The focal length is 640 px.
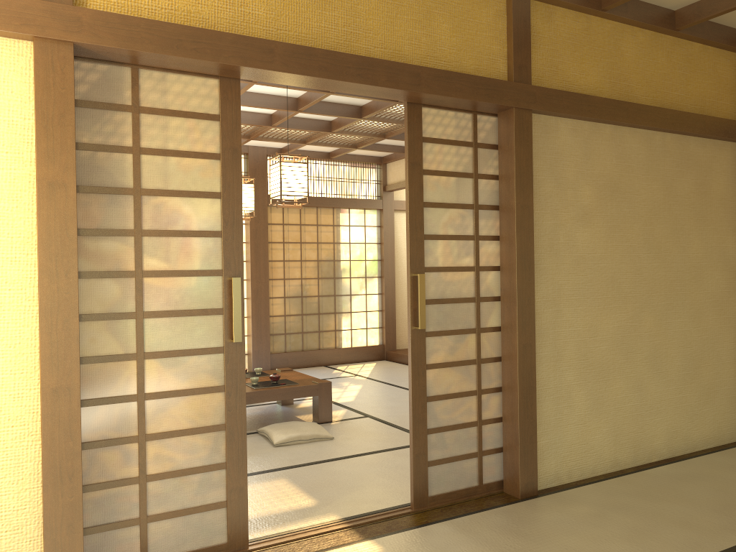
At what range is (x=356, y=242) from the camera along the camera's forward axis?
9.26m

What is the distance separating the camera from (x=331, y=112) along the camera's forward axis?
6.48m

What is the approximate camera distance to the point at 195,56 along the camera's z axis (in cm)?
272

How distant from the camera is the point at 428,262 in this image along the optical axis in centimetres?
355

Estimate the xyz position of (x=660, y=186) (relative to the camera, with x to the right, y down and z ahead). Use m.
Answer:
(1.99, -0.61, 4.33)

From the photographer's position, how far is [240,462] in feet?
9.87

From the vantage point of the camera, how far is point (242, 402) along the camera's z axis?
3014mm

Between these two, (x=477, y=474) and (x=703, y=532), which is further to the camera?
(x=477, y=474)

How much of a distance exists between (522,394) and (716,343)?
193 cm

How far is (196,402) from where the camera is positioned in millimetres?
2917

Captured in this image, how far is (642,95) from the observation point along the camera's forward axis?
4.24 metres

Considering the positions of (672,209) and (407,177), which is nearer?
(407,177)

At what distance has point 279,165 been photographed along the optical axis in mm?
4565

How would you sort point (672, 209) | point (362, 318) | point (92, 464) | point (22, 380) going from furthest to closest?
point (362, 318) > point (672, 209) > point (92, 464) > point (22, 380)

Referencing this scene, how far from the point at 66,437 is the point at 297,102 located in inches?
177

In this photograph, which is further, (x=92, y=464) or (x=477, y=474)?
(x=477, y=474)

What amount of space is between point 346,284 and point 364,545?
626 cm

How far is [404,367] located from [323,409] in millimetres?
3215

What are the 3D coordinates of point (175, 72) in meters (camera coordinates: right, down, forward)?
(-0.87, -0.91, 2.87)

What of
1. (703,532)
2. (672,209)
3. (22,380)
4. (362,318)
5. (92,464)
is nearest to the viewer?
(22,380)

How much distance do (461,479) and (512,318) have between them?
969 mm

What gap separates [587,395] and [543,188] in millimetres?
1322

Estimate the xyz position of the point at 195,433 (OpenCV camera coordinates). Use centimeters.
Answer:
(-79, 72, 291)
